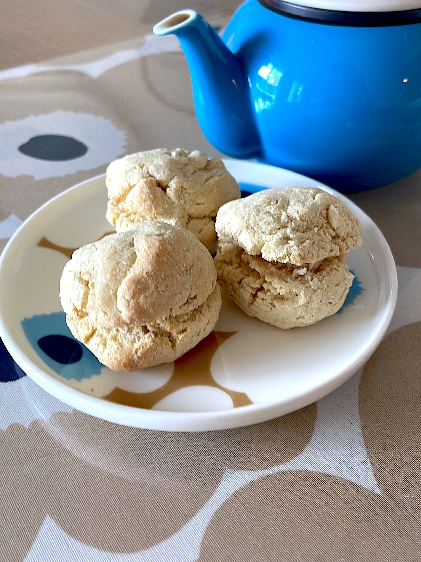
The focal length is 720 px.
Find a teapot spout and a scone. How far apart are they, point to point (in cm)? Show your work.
Teapot spout: pixel (215, 85), depth ≈ 41.0 cm
Scone: pixel (141, 295), depth ≈ 32.5 cm
Difference in the image plane ≈ 12.4 cm
Depth difference = 41.0 - 32.5 = 8.5 cm
Total distance = sqrt(difference in the image plane^2 + depth difference^2) = sqrt(12.4^2 + 8.5^2) = 15.0 cm
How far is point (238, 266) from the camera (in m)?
0.365
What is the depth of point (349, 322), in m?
0.356
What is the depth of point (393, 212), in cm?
45.9
